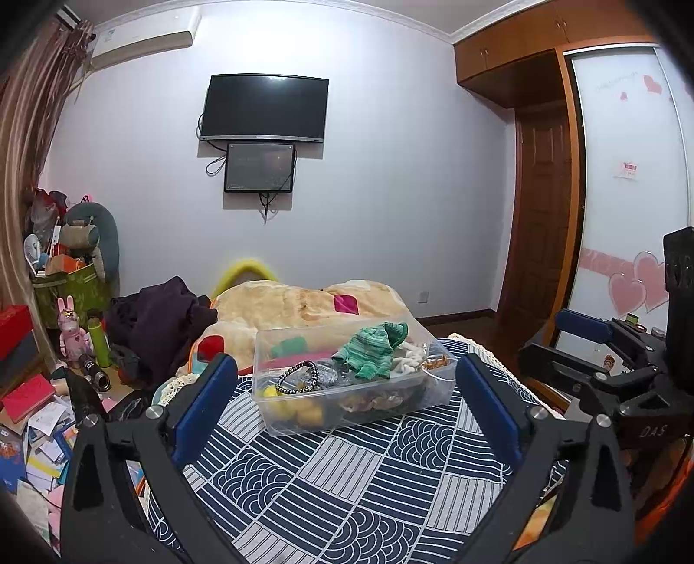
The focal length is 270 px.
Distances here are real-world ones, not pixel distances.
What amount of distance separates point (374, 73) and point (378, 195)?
900 mm

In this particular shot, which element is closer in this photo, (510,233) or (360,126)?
(360,126)

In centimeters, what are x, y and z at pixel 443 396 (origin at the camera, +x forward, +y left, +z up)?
(32.7, -13.2, -16.0)

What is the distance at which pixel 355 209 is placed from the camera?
1668mm

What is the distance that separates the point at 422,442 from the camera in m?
0.274

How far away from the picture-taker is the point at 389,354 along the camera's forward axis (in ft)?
0.970

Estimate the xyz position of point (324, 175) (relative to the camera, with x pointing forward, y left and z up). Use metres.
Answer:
(1.544, 0.143, 0.647)

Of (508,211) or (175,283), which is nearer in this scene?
(175,283)

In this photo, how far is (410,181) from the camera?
1734 millimetres

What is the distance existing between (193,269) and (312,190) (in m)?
0.877

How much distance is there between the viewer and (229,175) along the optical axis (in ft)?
4.265

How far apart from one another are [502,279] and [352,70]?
2168 mm

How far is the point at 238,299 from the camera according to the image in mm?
832

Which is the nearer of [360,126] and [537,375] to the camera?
[537,375]

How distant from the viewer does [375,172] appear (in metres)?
1.638

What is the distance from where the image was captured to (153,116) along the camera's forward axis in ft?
3.496

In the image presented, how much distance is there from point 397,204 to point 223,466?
175.8 cm

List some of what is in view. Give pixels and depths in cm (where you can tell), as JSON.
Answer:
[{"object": "clear plastic bin", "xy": [425, 390]}, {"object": "beige blanket", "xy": [295, 303], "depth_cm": 84.8}, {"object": "wardrobe", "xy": [625, 173]}, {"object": "black beaded band", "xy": [295, 377]}, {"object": "TV", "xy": [264, 108], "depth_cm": 124.5}]
